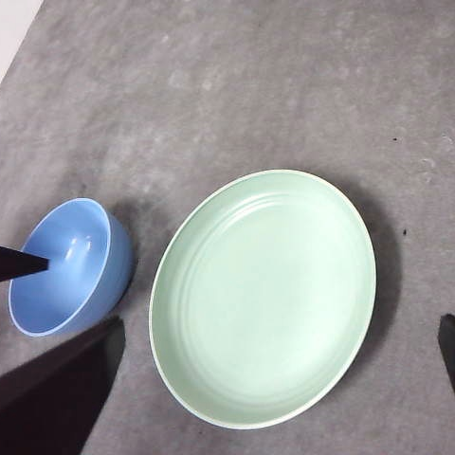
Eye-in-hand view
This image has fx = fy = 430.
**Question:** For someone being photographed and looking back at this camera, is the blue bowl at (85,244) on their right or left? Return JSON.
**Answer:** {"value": "right"}

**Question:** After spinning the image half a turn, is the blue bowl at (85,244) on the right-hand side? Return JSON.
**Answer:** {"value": "yes"}

